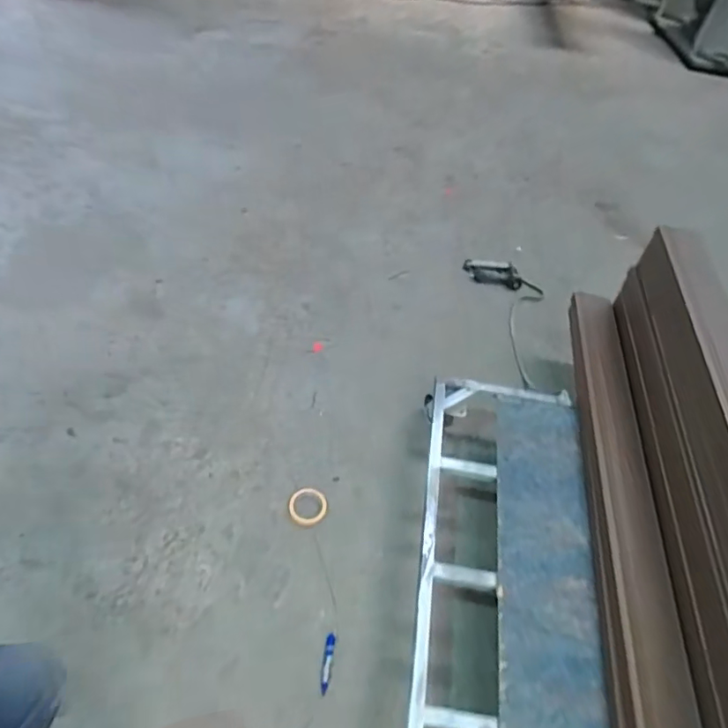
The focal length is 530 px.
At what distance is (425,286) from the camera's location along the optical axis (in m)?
2.23

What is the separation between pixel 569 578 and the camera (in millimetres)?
1267

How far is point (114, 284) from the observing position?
2063 mm

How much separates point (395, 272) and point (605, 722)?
5.464 ft

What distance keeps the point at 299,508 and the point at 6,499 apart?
0.78m

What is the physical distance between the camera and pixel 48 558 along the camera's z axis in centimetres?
134.8

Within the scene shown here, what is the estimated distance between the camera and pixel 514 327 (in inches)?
81.46

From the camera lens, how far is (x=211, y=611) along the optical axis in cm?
132.5

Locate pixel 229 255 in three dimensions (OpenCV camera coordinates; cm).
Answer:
(-56.9, -46.1, 226.5)

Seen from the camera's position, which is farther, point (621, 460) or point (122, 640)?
point (621, 460)

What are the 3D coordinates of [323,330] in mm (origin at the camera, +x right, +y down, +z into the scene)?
(-150, -123, 1997)

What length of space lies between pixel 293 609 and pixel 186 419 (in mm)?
686

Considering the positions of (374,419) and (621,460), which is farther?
(374,419)

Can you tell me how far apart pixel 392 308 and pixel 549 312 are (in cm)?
67.1

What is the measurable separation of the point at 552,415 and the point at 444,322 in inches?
25.83

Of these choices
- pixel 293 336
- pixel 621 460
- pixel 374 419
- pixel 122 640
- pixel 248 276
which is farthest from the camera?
pixel 248 276

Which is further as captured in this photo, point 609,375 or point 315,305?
point 315,305

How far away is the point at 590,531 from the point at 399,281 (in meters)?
1.24

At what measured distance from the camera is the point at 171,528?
144.1 cm

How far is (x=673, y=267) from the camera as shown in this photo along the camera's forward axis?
1571 millimetres

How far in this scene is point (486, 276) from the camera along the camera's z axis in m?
2.27

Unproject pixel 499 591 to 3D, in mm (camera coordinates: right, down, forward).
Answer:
(311, 523, 1228)

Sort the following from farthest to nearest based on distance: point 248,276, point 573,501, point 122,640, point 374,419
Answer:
point 248,276 → point 374,419 → point 573,501 → point 122,640
